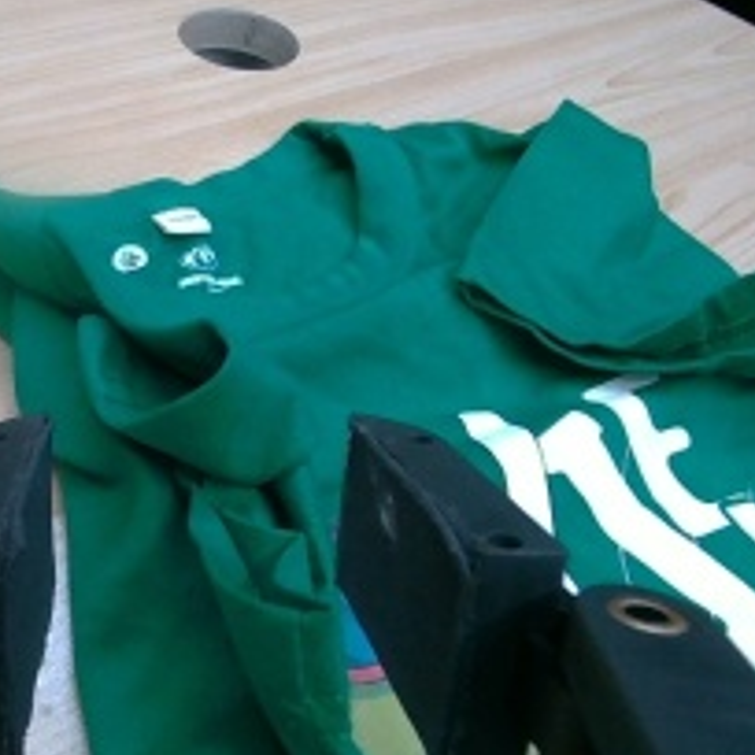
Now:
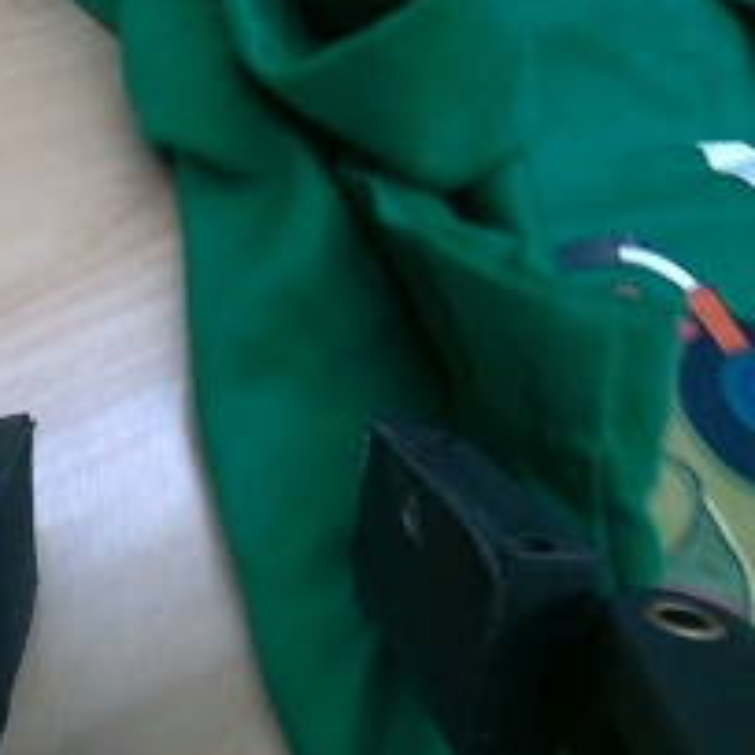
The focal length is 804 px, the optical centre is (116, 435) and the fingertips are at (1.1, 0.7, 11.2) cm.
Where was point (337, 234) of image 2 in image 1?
[169, 529]
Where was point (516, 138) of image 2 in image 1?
[299, 451]
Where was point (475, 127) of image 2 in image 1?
[265, 449]
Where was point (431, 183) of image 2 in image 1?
[243, 482]
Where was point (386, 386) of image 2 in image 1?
[213, 652]
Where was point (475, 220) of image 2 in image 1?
[277, 509]
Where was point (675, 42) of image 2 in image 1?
[436, 339]
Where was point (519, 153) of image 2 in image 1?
[302, 461]
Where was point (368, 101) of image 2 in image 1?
[182, 440]
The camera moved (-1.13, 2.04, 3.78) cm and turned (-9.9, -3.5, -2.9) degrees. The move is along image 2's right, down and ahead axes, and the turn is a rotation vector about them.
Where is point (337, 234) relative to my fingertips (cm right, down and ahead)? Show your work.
Same point in image 1: (169, 529)
Lens distortion: small
With the camera's turn undone = (169, 529) rotated by (9.9, 3.5, 2.9) degrees = (217, 394)
Shift in y = 394 - 234 = 160 px
Pixels from centre = 394 - 435 = -41 px
Depth = (focal length * move down - pixels from centre * move ahead) / shift = (804 * 2.04 - (-41) * 3.78) / 160 = (1640.16 - (-154.98)) / 160 = 1795.14 / 160 = 11.2 cm
Right of the camera = (x - centre x) * depth / focal length = (337 - 116) * 11.2 / 804 = 3.1 cm
Down from the camera = (y - centre y) * depth / focal length = (234 - 435) * 11.2 / 804 = -2.8 cm
From the fingertips = (right, down, depth) - fingertips = (3.1, -2.8, 11.2) - (1.1, 0.7, 11.2) = (2.0, -3.5, 0.0) cm
Between the fingers? no
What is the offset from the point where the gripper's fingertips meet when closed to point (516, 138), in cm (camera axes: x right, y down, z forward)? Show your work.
Same point in image 1: (299, 451)
Lens distortion: small
With the camera's turn undone = (299, 451) rotated by (9.9, 3.5, 2.9) degrees = (356, 321)
Shift in y = 321 - 138 = 183 px
Pixels from centre = 321 - 435 = -114 px
Depth = (focal length * move down - pixels from centre * move ahead) / shift = (804 * 2.04 - (-114) * 3.78) / 183 = (1640.16 - (-430.92)) / 183 = 2071.08 / 183 = 11.3 cm
Right of the camera = (x - centre x) * depth / focal length = (516 - 116) * 11.3 / 804 = 5.6 cm
Down from the camera = (y - centre y) * depth / focal length = (138 - 435) * 11.3 / 804 = -4.2 cm
From the fingertips = (right, down, depth) - fingertips = (5.6, -4.2, 11.3) - (1.1, 0.7, 11.2) = (4.5, -4.9, 0.1) cm
Between the fingers? no
